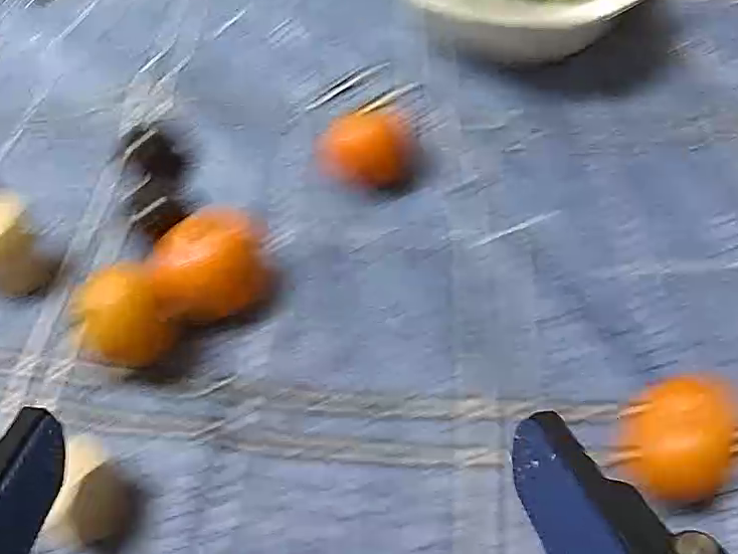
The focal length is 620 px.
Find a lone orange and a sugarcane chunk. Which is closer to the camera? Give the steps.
Lone orange: at (367, 147), depth ≈ 23.0 cm
Sugarcane chunk: at (90, 502), depth ≈ 15.3 cm
Comparison: 15.3 < 23.0
Answer: sugarcane chunk
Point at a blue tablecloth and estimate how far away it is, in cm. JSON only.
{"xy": [498, 275], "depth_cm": 20.9}
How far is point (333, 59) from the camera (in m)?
0.309
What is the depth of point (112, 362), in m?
0.186
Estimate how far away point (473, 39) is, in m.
0.276
